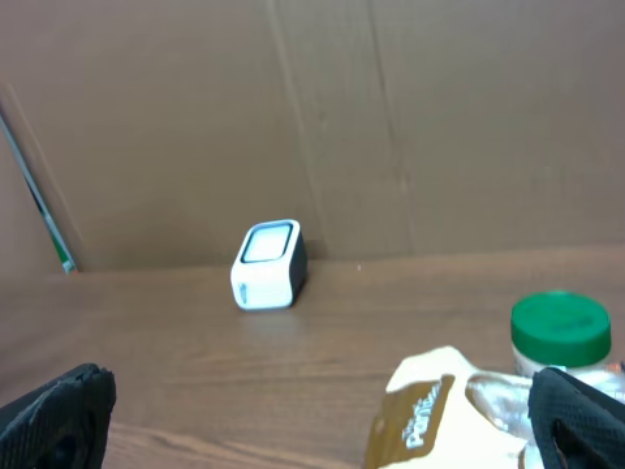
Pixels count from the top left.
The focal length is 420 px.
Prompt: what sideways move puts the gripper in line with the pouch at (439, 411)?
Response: 6.8 centimeters right

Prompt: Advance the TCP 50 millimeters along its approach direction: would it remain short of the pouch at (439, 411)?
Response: yes

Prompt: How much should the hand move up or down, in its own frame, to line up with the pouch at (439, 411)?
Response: 13.8 centimeters down

